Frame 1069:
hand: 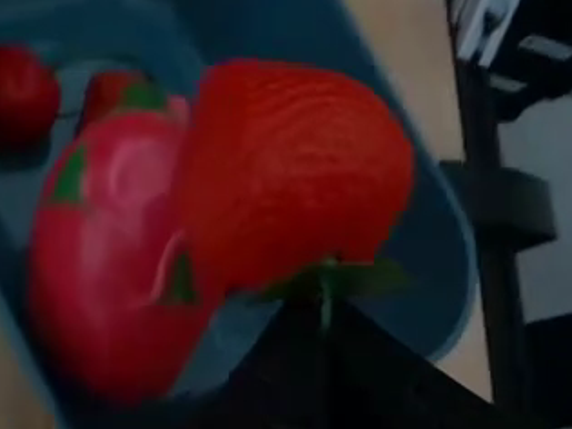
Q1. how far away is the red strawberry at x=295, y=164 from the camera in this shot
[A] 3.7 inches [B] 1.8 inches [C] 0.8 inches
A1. A

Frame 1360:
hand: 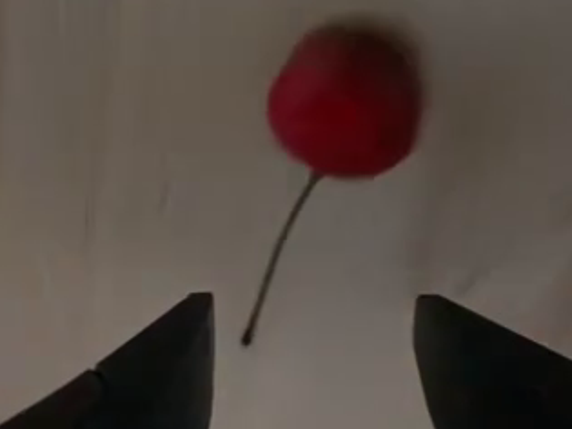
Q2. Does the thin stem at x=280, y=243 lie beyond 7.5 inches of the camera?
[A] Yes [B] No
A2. B

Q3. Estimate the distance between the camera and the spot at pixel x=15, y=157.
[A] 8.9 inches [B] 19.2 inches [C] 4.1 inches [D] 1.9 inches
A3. C

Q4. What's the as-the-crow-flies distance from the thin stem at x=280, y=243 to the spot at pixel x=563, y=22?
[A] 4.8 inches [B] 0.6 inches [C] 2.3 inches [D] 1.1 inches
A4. C

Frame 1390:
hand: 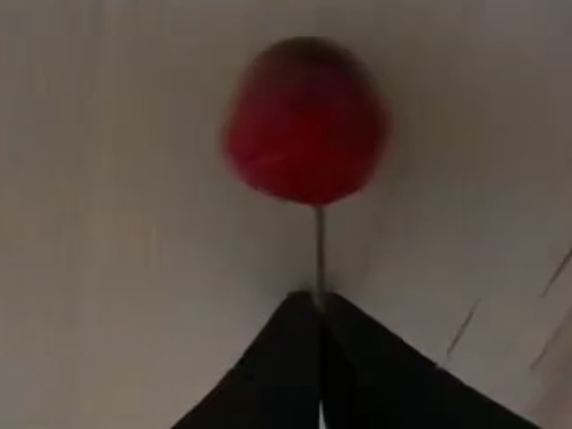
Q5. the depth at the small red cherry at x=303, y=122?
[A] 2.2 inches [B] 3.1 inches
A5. B

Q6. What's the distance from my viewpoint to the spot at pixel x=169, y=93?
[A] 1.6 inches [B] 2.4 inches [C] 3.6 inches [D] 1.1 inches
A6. C

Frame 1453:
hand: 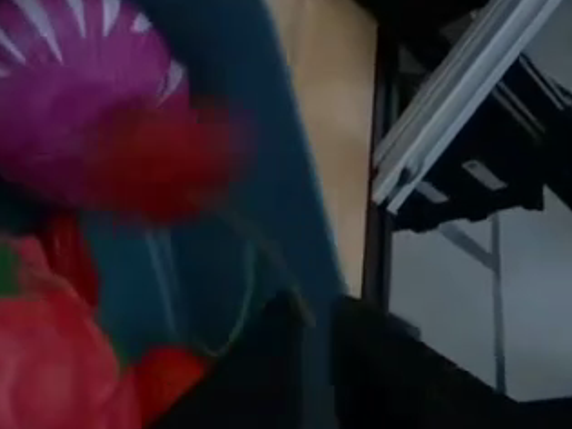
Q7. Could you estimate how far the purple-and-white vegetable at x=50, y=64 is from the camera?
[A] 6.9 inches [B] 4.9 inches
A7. B

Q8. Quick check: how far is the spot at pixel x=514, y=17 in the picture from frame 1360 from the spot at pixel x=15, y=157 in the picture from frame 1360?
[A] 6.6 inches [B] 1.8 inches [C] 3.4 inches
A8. C

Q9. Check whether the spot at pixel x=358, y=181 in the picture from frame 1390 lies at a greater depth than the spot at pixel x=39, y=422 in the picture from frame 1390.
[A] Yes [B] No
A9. B

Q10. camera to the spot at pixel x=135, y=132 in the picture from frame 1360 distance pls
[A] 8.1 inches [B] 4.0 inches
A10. B

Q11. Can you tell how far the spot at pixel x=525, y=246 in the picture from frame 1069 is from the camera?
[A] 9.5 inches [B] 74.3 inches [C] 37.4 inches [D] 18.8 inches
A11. A

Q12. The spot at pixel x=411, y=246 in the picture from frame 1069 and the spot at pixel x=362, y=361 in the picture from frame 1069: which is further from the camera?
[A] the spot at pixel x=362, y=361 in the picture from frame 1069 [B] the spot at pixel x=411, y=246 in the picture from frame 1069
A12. B

